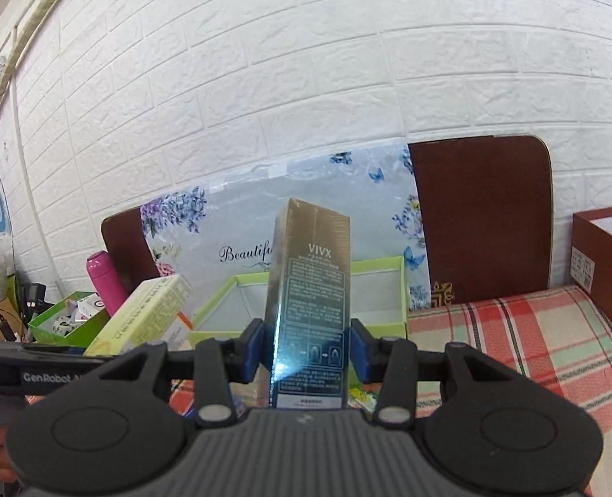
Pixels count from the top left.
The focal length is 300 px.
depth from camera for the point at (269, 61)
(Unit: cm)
39.2 cm
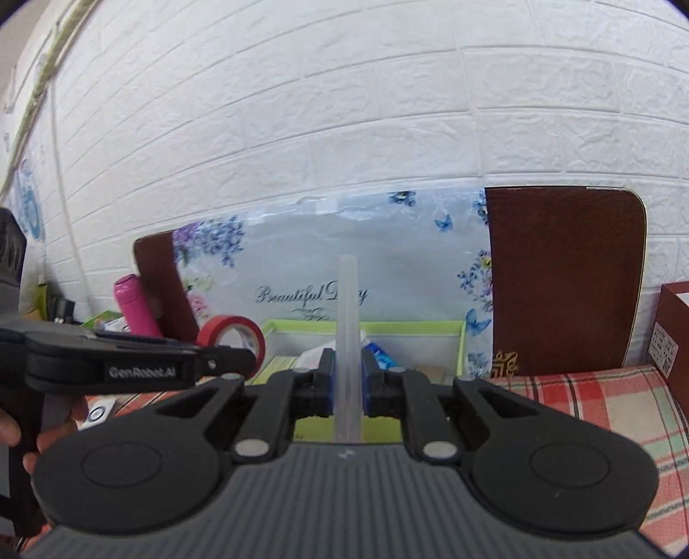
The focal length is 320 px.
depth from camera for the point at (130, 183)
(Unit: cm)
51.9 cm
